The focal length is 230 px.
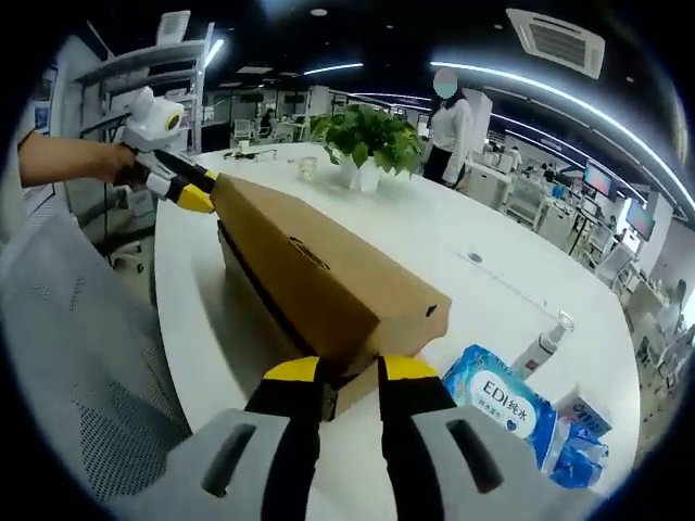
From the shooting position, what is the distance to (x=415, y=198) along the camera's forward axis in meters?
0.795

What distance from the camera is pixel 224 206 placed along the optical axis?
0.216m

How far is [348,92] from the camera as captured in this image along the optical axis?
5108mm

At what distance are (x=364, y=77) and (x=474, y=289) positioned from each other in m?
6.446

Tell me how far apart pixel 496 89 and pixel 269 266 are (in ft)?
18.842

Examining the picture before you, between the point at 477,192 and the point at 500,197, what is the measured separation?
35.6cm

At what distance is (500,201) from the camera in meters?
2.635

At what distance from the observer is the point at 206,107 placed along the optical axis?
448.8 centimetres

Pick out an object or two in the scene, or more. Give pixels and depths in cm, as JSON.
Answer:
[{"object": "tissue pack", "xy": [505, 407], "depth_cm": 16.1}]

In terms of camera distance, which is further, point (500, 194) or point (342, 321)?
point (500, 194)

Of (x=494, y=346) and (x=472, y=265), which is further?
(x=472, y=265)

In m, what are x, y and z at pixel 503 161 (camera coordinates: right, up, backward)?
(3.504, 2.165, -3.985)

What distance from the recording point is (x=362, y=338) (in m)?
0.100

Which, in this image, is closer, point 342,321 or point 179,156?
point 342,321

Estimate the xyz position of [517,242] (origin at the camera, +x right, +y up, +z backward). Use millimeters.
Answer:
(578, 48, -628)

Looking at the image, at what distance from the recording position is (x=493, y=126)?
15.442 feet

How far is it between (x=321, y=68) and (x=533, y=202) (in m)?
5.541

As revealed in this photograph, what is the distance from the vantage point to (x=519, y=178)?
226.7 cm
